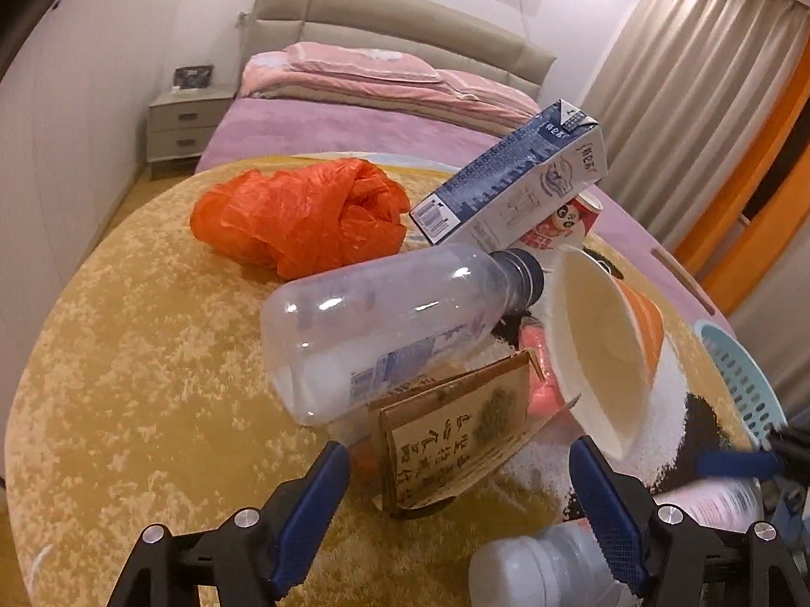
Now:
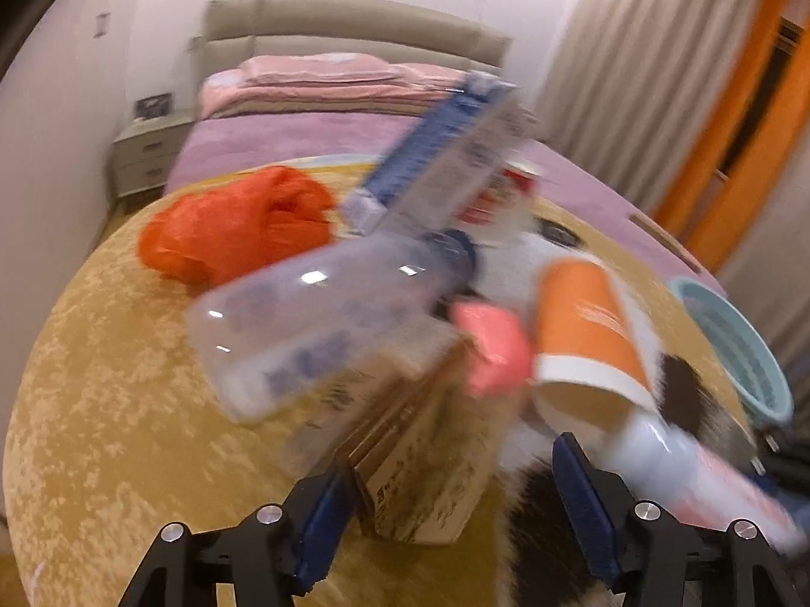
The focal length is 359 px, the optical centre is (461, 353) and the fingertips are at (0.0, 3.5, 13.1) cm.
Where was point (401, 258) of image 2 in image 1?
[480, 274]
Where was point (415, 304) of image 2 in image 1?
[484, 320]
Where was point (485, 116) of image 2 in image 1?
[567, 147]
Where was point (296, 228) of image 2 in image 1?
[371, 226]
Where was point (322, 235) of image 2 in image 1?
[397, 237]
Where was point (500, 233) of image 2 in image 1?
[555, 259]
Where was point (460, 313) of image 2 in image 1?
[524, 333]
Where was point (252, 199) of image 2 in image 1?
[329, 188]
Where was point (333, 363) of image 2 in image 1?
[406, 368]
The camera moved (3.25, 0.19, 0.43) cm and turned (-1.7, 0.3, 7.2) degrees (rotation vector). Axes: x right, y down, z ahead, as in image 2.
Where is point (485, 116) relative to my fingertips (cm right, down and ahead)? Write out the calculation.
Match in image 1: (567, 147)
Lens distortion: too large to triangulate
Depth by eye ~ 17.2 cm
Right of the camera ~ 1.3 cm
Down from the camera ~ -13.6 cm
Offset = (right, down, depth) - fingertips = (1.3, -13.6, 17.2) - (0.0, 3.5, 13.1) = (1.3, -17.1, 4.1) cm
Between the fingers? no
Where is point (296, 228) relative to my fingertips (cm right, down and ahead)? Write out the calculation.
Match in image 1: (371, 226)
Lens distortion: too large to triangulate
Depth by eye ~ 17.2 cm
Right of the camera ~ -9.0 cm
Down from the camera ~ -6.9 cm
Offset = (right, down, depth) - fingertips = (-9.0, -6.9, 17.2) - (0.0, 3.5, 13.1) = (-9.0, -10.4, 4.1) cm
Between the fingers? no
